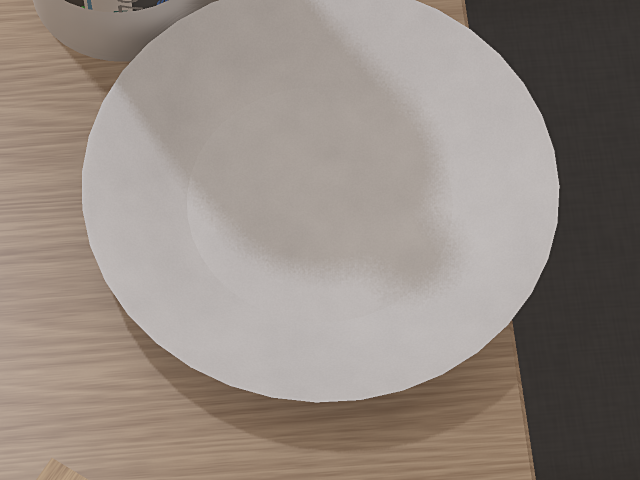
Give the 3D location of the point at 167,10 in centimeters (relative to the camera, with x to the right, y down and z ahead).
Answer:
(-6.7, -10.1, 77.7)

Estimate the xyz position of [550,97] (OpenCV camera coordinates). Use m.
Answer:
(0.233, -0.144, 1.784)

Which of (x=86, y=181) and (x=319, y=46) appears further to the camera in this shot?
(x=319, y=46)

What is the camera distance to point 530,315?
167.6 centimetres

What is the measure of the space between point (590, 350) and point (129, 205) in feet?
3.198

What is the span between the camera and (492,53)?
782 millimetres

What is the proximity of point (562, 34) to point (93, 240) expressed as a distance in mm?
1156

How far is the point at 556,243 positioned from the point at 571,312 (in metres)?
0.074

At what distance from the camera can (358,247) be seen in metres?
0.760

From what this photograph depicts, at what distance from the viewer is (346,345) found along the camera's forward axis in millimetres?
733

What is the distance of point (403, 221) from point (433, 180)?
0.025 m

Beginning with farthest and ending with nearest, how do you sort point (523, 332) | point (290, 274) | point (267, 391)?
point (523, 332) > point (290, 274) > point (267, 391)

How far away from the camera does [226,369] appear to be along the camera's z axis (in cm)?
71.4

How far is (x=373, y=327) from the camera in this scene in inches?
29.13

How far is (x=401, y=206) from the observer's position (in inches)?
30.28

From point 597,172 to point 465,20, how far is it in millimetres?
951

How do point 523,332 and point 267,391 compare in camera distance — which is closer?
point 267,391

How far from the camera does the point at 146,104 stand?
0.774 meters

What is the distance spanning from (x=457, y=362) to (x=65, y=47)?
0.781 feet

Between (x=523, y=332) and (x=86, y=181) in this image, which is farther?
(x=523, y=332)

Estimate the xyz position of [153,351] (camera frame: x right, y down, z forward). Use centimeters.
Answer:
(-7.0, 4.7, 74.0)

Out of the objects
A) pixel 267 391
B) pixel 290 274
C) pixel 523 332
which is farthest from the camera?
pixel 523 332

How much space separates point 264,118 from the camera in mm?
787
